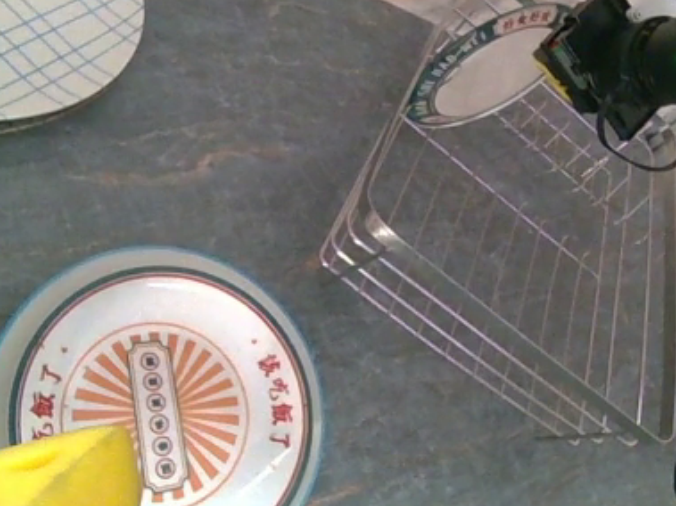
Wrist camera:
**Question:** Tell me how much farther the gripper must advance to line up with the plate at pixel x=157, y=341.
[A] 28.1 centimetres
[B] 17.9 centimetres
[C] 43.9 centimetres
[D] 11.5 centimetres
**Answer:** [A] 28.1 centimetres

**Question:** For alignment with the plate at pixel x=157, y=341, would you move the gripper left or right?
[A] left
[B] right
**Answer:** [A] left

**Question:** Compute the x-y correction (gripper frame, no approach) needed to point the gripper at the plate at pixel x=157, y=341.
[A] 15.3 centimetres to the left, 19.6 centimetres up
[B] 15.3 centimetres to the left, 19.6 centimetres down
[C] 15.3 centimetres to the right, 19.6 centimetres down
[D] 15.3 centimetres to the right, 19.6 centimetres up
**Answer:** [B] 15.3 centimetres to the left, 19.6 centimetres down

